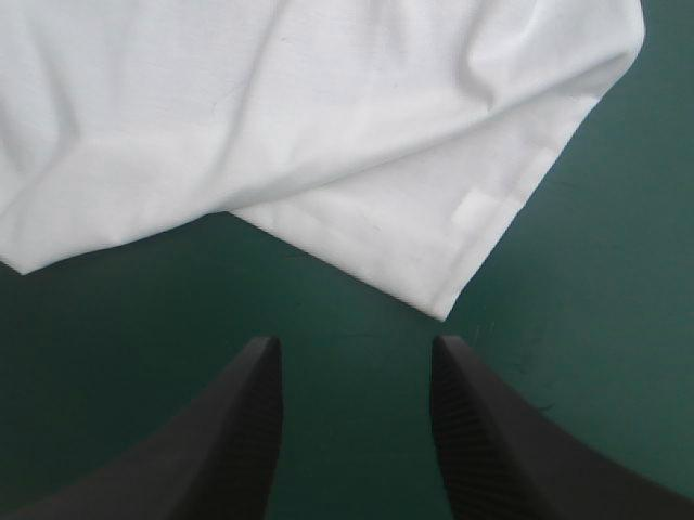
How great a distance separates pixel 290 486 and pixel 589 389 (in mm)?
157

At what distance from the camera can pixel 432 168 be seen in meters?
0.257

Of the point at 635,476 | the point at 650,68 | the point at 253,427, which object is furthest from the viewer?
the point at 650,68

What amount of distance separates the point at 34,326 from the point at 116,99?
137mm

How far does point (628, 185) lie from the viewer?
24.3 cm

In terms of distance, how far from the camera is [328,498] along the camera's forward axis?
0.278 metres

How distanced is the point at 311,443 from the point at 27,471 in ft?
0.562

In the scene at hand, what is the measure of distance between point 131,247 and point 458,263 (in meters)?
0.174

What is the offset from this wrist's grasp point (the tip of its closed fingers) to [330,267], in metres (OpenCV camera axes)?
(-0.009, -0.015, 0.149)

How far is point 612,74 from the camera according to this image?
242mm

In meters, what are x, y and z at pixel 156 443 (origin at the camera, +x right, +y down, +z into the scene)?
(-0.027, 0.030, 0.078)

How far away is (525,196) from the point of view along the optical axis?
25.2 centimetres

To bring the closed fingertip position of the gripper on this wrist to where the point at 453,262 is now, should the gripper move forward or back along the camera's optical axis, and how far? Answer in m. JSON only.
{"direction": "forward", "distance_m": 0.135}

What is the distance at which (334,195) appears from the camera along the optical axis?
268mm

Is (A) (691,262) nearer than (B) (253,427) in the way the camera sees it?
No

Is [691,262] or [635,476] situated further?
[691,262]

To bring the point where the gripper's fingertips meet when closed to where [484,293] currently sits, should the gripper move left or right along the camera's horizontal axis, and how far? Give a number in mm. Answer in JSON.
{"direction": "right", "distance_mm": 65}

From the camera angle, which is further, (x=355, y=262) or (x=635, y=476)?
(x=355, y=262)

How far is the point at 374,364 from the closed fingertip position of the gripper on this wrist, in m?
0.152

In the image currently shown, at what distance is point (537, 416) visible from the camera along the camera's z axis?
0.085 meters

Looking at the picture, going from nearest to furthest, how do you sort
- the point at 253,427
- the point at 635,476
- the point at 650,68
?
the point at 635,476 < the point at 253,427 < the point at 650,68

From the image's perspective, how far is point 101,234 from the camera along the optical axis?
29.2cm

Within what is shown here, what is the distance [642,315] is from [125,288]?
259 mm

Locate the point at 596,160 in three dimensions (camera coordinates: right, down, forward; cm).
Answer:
(11.4, -3.3, 24.5)

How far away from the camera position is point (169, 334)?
29.0 cm

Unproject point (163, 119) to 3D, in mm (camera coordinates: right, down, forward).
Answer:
(-95, -60, 280)

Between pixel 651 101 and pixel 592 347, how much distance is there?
0.114 meters
